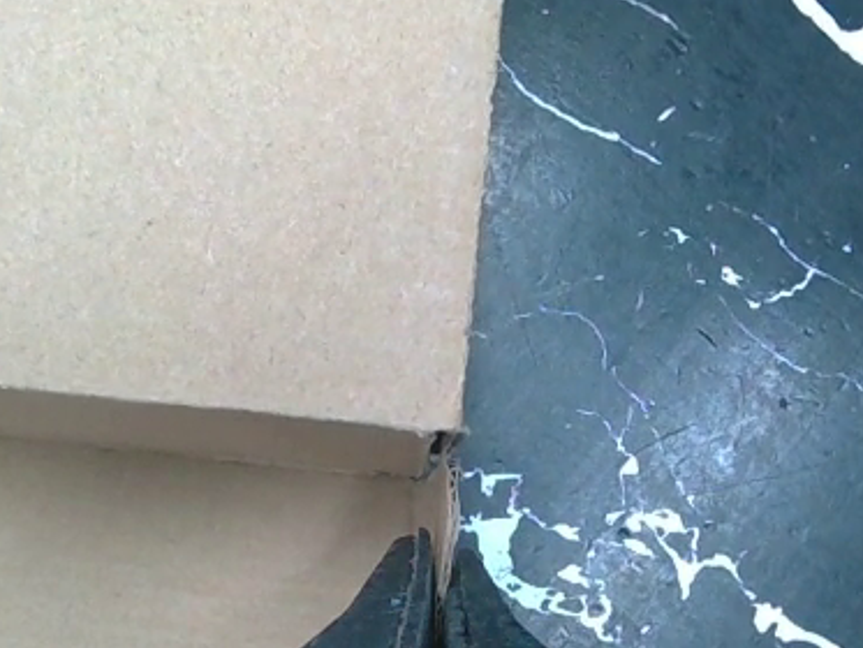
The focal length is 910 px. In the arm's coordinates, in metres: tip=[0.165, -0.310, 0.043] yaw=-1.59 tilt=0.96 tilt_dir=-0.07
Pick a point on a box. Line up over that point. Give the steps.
Box: at (102, 216)
Where the gripper would land: (429, 565)
Error right in the picture ≈ -0.045 m
Error up in the picture ≈ 0.046 m
Picture right, in the arm's axes = (cos(yaw), sin(yaw)) = (cos(-1.59), sin(-1.59)) = (-0.019, -1.000)
Picture up, in the arm's axes = (-sin(yaw), cos(yaw)) = (1.000, -0.019)
Move = error right × picture right + error up × picture up = -0.045 × (-0.019, -1.000) + 0.046 × (1.000, -0.019) = (0.047, 0.044) m
Goal = tip + move = (0.165, -0.310) + (0.047, 0.044) = (0.212, -0.266) m
Length of the move = √(0.047² + 0.044²) = 0.064 m
Lined up before moving (within 0.02 m)? 0.064 ≥ 0.02, so no
